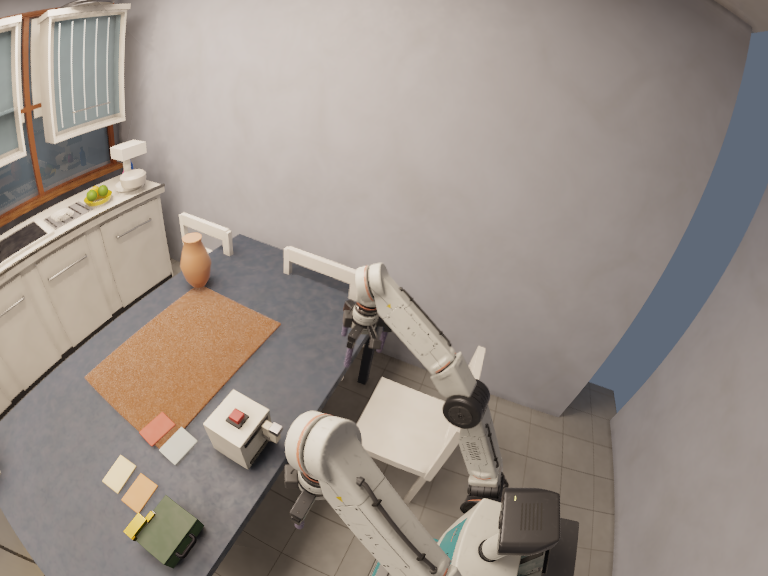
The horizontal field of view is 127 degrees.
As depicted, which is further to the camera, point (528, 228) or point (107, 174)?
point (107, 174)

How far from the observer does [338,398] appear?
89.39 inches

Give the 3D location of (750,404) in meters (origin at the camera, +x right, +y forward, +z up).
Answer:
(1.845, 0.957, -0.587)

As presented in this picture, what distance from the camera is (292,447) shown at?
1.263 feet

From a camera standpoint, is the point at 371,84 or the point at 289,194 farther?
the point at 289,194

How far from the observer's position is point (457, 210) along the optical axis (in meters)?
1.883

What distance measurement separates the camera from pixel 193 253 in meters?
1.617

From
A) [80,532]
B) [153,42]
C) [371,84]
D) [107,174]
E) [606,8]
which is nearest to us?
[80,532]

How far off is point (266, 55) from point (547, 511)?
2.493m

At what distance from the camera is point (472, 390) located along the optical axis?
0.807 metres

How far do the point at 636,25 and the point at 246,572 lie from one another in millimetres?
3310

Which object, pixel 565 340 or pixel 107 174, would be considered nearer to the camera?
pixel 565 340

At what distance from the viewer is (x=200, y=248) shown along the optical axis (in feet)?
5.391

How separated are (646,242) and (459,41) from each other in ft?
4.799

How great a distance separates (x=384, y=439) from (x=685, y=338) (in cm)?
214.2

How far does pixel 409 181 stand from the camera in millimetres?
1896

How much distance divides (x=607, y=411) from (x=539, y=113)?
2.513 m

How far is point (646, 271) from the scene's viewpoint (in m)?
1.600

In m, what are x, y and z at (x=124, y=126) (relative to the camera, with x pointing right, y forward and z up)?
(-2.574, 2.488, 1.602)

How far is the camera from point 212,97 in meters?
2.027

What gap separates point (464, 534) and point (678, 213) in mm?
1851

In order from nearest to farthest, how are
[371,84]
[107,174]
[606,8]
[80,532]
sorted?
[80,532] < [606,8] < [371,84] < [107,174]

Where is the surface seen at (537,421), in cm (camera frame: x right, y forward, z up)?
(117.5, 233.6, -102.2)
